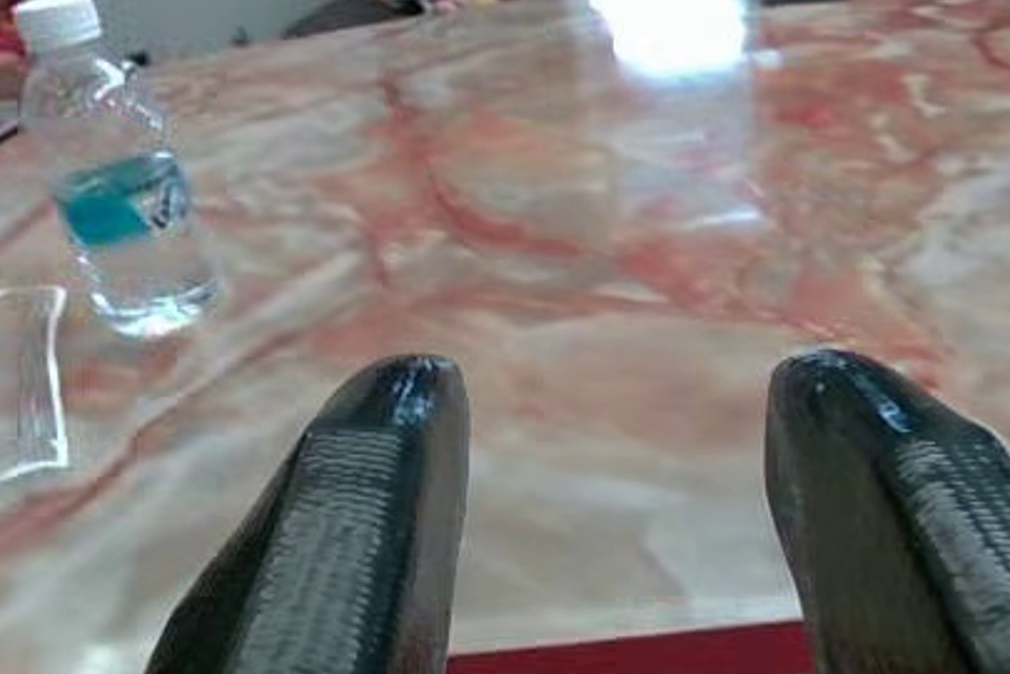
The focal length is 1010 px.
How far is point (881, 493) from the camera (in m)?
0.071
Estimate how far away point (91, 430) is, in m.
0.365
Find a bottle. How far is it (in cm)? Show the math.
Pixel: (123, 198)
Endpoints: (54, 183), (166, 140)
Size in the image = sqrt((166 - 54)**2 + (183 - 140)**2) = 120 px
Actual size ~ 4.6 cm
Depth = focal length * actual size / size in the image = 1010 * 4.6 / 120 = 38.7 cm
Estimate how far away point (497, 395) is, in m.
0.342
